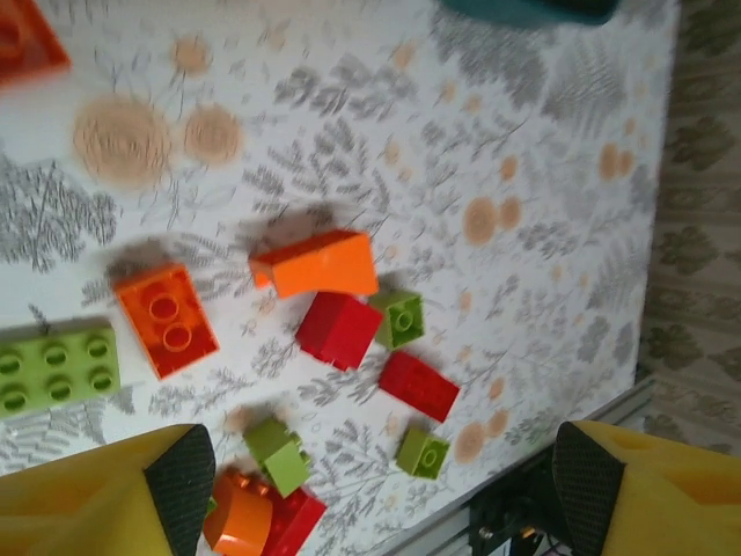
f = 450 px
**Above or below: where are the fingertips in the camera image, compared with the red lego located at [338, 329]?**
The fingertips appear below the red lego located at [338, 329] in the camera image.

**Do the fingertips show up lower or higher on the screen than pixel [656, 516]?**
The fingertips are higher in the photo.

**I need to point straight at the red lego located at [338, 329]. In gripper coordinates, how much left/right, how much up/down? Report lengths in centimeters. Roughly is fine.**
Go 2 cm left and 7 cm down.

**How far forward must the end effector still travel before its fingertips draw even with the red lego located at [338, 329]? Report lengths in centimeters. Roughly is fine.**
I'd say 15 cm.

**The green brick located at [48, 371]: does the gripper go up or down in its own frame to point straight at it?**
You'd move down.

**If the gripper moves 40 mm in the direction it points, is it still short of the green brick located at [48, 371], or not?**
Yes

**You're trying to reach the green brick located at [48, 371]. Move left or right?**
Left!

